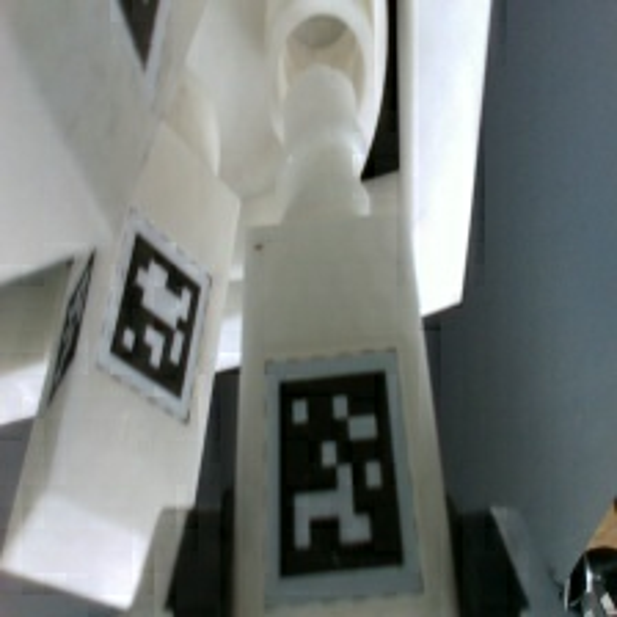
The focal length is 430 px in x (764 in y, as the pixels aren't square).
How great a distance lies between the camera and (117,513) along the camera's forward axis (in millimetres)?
107

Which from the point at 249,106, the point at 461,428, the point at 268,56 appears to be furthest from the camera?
the point at 461,428

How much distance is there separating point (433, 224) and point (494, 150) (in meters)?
0.047

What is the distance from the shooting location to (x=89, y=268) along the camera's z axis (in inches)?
4.69

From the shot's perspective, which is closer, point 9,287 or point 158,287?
point 158,287

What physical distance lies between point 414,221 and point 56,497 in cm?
11.5

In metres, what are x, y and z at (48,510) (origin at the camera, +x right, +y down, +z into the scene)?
(-0.062, 0.027, 0.102)

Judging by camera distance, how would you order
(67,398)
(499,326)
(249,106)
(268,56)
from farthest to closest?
(499,326) → (249,106) → (268,56) → (67,398)

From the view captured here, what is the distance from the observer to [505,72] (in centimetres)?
16.2

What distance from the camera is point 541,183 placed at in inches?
7.47

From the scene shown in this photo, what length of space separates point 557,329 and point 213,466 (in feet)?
0.722

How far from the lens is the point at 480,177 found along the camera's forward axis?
0.612 ft

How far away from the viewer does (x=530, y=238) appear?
0.206 m

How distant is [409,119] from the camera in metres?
0.133

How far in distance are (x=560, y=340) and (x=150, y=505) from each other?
8.96 inches

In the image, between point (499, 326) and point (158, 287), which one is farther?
point (499, 326)

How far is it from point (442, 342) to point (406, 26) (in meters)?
0.143

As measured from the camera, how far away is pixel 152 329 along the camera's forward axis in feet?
0.392

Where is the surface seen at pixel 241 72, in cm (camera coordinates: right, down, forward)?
(-2.4, -4.4, 14.8)

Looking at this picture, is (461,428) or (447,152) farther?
(461,428)

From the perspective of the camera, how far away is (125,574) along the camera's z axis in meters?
0.122

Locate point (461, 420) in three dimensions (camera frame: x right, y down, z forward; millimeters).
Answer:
(97, 43, 285)

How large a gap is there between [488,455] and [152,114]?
0.292 m
